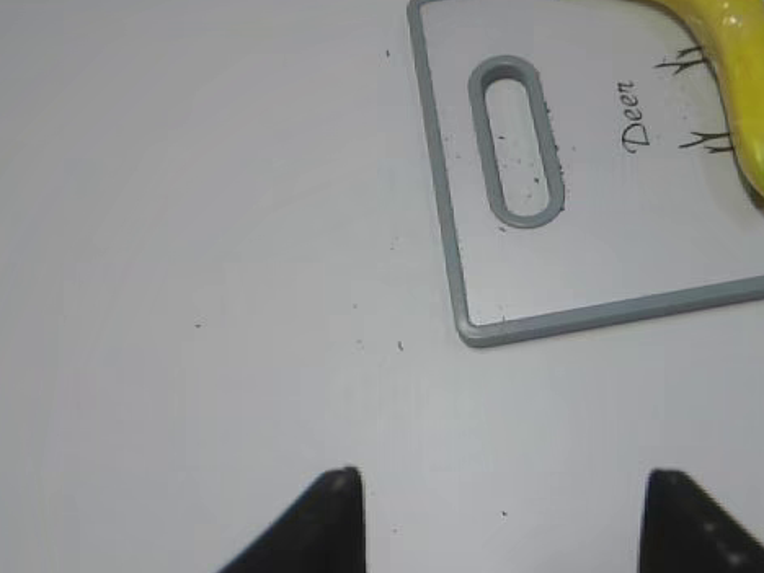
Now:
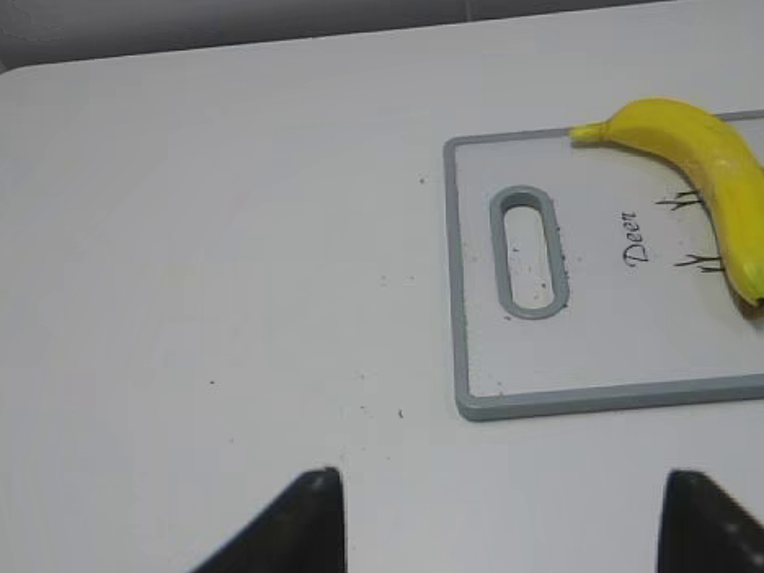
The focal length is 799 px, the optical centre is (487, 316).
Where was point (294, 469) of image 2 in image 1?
[301, 418]
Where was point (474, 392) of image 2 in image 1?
[474, 320]
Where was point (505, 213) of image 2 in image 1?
[486, 89]
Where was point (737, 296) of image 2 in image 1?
[748, 184]
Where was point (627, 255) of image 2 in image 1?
[626, 138]
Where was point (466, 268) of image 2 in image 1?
[450, 169]
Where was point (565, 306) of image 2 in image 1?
[562, 208]
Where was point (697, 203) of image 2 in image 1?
[702, 63]
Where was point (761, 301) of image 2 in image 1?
out of view
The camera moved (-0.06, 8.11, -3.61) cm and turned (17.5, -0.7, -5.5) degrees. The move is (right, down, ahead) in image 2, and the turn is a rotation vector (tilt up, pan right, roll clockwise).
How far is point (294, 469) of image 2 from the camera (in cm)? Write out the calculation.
Same point in image 1: (301, 418)
Lens distortion: small
With the camera's turn undone = (301, 418) rotated by (-17.5, 0.7, 5.5) degrees = (273, 663)
Disparity in y = 663 - 469 = 194 px
Pixels from centre = 663 - 316 = 347 px
Depth = (focal length * move down - pixels from centre * move ahead) / disparity = (799 * 8.11 - 347 * (-3.61)) / 194 = (6479.89 - (-1252.67)) / 194 = 7732.56 / 194 = 39.9 cm
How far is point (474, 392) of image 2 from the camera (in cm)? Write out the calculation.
Same point in image 1: (474, 320)
Lens distortion: small
With the camera's turn undone = (474, 320) rotated by (-17.5, 0.7, 5.5) degrees = (471, 571)
Disparity in y = 571 - 392 = 179 px
Pixels from centre = 571 - 316 = 255 px
Depth = (focal length * move down - pixels from centre * move ahead) / disparity = (799 * 8.11 - 255 * (-3.61)) / 179 = (6479.89 - (-920.55)) / 179 = 7400.44 / 179 = 41.3 cm
